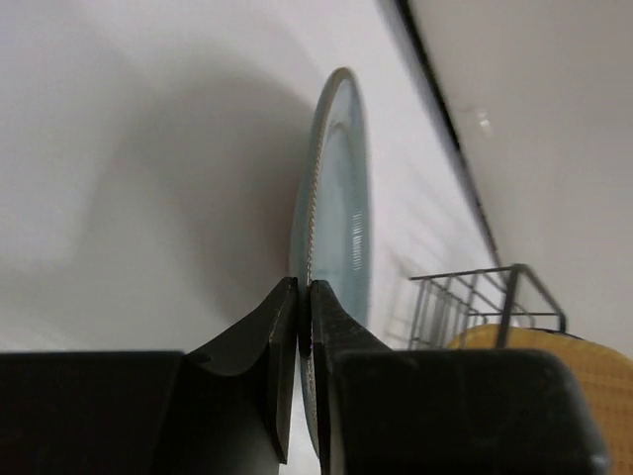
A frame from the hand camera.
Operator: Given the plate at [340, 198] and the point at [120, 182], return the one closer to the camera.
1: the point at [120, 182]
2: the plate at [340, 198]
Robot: 1
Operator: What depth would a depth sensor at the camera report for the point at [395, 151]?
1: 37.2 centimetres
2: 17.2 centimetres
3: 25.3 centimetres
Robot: 1
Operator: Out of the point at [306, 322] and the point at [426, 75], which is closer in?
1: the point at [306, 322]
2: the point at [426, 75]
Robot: 1
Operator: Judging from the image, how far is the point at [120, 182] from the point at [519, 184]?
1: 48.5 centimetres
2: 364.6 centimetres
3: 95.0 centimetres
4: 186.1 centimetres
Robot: 1
